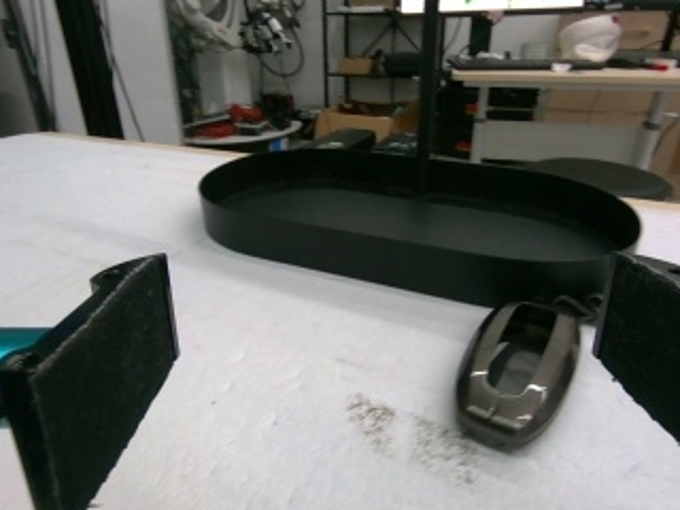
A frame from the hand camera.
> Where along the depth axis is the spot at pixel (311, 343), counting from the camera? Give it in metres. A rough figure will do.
0.22 metres
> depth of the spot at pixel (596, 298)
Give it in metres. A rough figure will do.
0.24 metres
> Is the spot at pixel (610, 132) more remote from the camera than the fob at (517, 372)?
yes
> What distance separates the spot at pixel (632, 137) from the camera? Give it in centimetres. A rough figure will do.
163 centimetres
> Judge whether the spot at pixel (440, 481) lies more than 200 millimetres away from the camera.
no
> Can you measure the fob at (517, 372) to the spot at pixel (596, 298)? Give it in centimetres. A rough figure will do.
9 centimetres
